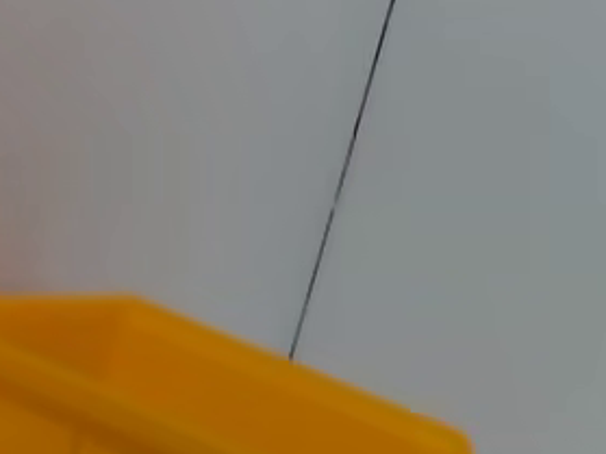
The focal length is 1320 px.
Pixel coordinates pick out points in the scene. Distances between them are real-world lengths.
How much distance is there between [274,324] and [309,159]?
113 millimetres

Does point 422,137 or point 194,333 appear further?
point 422,137

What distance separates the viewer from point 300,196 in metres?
0.850

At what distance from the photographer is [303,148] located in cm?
82.9

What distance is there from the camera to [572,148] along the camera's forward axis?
0.839 metres

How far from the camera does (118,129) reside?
0.639 m

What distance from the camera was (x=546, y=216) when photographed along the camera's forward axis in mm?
845

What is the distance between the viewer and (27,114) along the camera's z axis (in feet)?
1.887

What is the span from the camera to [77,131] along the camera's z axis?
2.005 ft

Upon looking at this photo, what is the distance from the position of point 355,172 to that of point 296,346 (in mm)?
127

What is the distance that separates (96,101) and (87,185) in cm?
4.2

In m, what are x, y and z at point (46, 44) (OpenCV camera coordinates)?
(-0.108, -0.077, 0.573)

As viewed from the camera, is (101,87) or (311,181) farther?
(311,181)

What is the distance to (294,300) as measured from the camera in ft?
2.917

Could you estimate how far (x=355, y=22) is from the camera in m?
0.842

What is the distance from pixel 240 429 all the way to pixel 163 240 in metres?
0.164

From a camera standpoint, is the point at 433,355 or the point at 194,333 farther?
the point at 433,355

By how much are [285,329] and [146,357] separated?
0.295 m

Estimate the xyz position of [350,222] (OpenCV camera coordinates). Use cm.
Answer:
(3.2, -0.3, 89.2)

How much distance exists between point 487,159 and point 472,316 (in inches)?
4.08

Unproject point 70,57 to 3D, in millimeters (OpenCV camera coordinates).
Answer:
(-101, -74, 590)
